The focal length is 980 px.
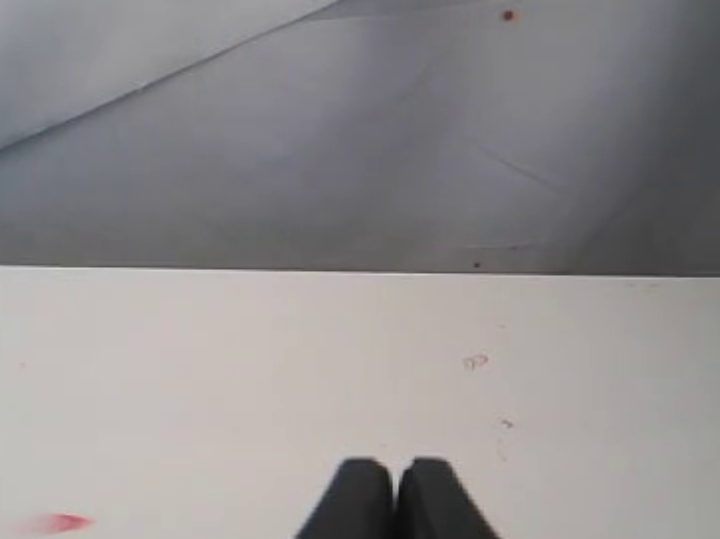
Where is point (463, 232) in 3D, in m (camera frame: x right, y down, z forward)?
(0.104, -0.037, 0.983)

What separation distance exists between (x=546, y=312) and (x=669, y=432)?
0.152 metres

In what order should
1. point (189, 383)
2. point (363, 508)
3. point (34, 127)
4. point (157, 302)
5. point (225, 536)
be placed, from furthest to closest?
point (34, 127) > point (157, 302) > point (189, 383) > point (225, 536) > point (363, 508)

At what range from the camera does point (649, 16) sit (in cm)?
90.2

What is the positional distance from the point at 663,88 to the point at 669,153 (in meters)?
0.064

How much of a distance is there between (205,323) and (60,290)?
11.8cm

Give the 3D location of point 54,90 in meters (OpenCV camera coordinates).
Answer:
(-0.286, -0.168, 0.934)

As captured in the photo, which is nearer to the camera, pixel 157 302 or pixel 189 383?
pixel 189 383

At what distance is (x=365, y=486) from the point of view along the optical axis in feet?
0.348

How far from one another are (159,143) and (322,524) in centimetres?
89.2

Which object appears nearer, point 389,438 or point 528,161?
point 389,438

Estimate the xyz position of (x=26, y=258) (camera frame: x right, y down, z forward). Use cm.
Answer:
(-34.1, -1.1, 101.4)

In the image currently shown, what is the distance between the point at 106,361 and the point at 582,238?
54.9 cm

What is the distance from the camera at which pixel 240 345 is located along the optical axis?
0.608 metres

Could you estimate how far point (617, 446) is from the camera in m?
0.505

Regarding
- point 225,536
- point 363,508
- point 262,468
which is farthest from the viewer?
point 262,468

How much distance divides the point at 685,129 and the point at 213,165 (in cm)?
45.6

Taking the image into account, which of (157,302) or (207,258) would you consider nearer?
(157,302)

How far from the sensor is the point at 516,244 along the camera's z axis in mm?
985

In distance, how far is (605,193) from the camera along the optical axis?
3.155ft

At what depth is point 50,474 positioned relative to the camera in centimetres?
48.7

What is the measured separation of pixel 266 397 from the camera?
552 mm

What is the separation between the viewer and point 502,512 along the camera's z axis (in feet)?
1.497
